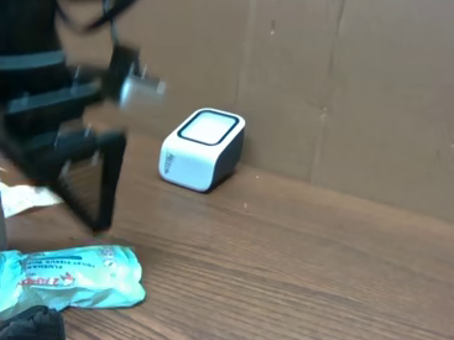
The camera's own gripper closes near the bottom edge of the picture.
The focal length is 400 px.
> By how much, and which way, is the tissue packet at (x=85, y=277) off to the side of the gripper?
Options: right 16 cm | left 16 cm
left 16 cm
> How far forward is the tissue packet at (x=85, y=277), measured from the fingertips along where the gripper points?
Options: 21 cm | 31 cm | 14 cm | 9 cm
21 cm
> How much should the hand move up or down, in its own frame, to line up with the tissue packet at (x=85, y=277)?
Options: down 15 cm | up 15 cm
down 15 cm
